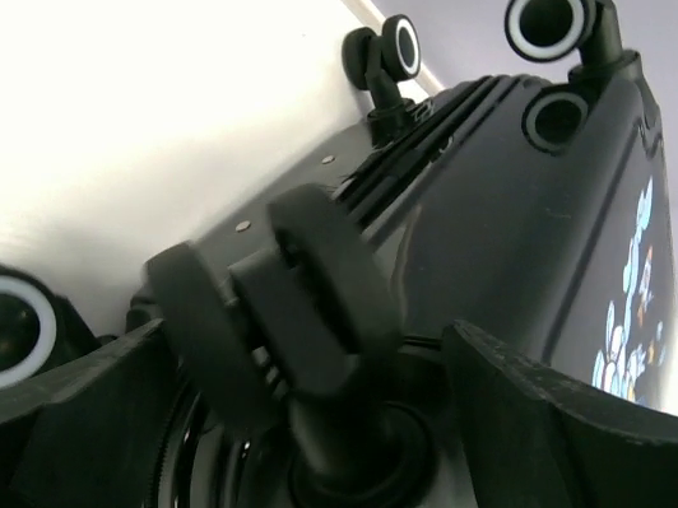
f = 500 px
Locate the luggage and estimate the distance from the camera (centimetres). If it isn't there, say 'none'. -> column 519, row 254, 20.5 cm
